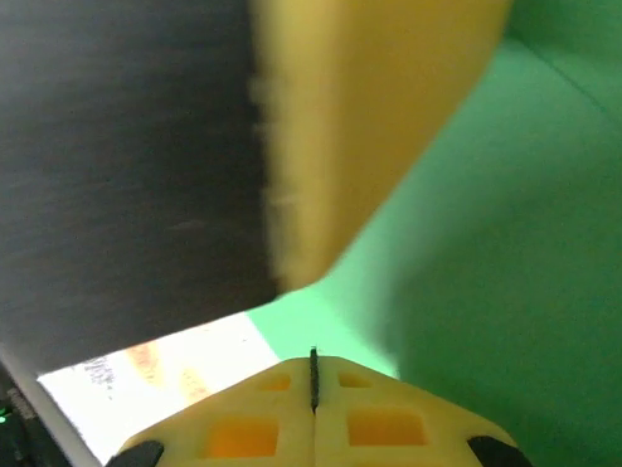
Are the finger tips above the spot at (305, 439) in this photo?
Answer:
yes
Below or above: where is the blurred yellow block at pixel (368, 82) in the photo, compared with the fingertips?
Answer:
above
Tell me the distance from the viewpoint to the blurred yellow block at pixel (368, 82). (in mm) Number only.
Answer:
37
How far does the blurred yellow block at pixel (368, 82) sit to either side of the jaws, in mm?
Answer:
right 3
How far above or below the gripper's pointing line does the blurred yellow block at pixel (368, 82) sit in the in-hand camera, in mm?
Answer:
up 64
